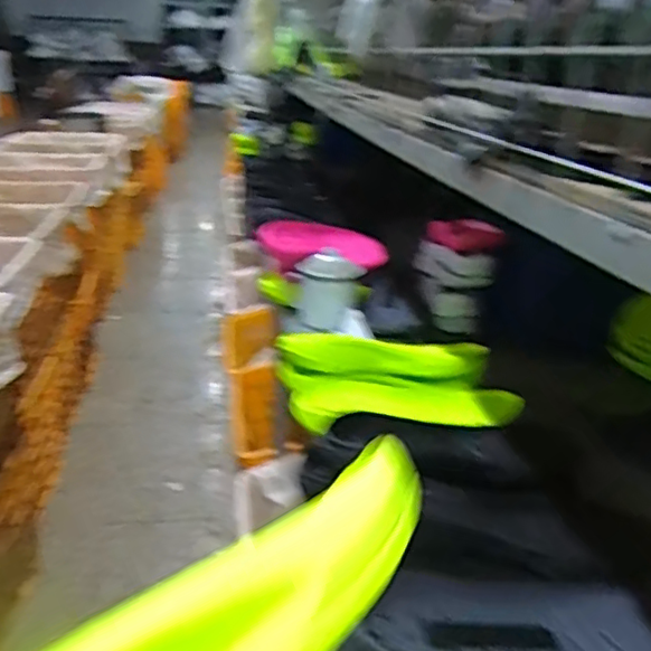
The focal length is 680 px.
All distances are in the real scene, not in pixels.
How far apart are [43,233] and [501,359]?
1.826 metres

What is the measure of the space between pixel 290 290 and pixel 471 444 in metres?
0.566

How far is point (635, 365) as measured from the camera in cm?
98.3

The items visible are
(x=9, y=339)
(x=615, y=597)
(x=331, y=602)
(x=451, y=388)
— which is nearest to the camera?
(x=331, y=602)

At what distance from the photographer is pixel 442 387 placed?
0.916 m

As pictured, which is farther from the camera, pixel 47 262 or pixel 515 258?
pixel 47 262

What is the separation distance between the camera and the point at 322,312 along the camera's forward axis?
1.195 m

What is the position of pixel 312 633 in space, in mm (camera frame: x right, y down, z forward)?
(-3, 80, 178)

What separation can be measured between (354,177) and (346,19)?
109.2 cm

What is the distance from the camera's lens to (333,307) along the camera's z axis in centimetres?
118.3

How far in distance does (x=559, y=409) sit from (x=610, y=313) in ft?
0.535

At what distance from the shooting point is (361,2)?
0.898 meters

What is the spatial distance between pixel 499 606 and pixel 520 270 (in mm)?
666

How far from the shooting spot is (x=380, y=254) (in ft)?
4.345

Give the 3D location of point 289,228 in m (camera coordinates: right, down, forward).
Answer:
(-0.066, -0.175, 1.234)

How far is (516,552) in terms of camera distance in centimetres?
60.7

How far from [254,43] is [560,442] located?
80.83 inches

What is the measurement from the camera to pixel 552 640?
531 mm

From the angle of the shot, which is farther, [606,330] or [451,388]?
[606,330]

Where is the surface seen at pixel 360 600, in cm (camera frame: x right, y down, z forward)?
(1.0, 7.9, 19.6)

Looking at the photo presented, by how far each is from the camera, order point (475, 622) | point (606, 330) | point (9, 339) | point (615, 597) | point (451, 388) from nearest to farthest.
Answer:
point (475, 622) < point (615, 597) < point (451, 388) < point (606, 330) < point (9, 339)

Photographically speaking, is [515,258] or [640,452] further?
[515,258]

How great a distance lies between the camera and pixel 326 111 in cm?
129.4
